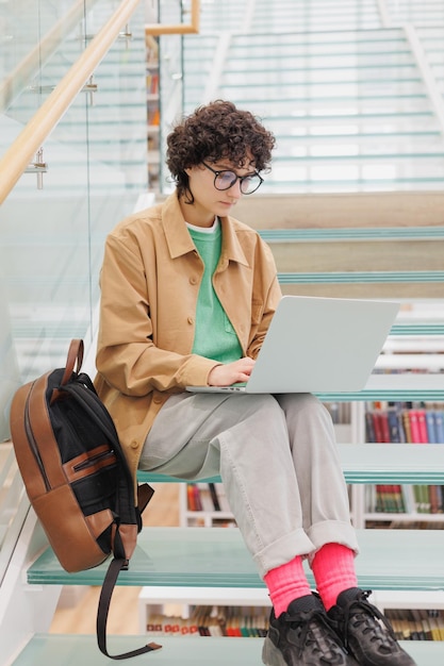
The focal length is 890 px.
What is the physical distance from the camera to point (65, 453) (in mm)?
1645

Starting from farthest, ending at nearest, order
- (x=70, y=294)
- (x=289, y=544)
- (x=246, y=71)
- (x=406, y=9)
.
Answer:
(x=406, y=9)
(x=246, y=71)
(x=70, y=294)
(x=289, y=544)

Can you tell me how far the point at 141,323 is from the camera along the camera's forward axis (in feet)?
5.84

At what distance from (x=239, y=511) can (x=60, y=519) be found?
353mm

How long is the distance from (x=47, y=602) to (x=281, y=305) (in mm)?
889

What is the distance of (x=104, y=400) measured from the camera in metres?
1.86

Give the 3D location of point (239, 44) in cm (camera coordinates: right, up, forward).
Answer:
(11, 193, 596)

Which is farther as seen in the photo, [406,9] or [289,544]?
[406,9]

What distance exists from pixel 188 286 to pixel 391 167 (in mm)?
3217

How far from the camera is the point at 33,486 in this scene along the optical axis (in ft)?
5.42

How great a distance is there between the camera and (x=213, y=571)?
5.58ft

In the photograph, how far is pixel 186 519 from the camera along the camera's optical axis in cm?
479

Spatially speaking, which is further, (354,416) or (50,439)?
(354,416)

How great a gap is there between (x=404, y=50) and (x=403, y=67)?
0.72 feet

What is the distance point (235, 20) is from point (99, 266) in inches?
176

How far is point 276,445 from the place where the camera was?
154cm

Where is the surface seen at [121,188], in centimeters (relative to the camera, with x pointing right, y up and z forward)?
(-34, 49, 301)

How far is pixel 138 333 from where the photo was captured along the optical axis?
1770 millimetres

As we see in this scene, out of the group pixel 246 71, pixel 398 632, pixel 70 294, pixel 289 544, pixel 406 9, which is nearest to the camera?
pixel 289 544

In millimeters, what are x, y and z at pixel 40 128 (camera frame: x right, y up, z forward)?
(-355, 402, 1747)

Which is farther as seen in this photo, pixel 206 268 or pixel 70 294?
pixel 70 294

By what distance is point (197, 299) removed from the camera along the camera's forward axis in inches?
74.7

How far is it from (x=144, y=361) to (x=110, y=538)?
1.12 ft
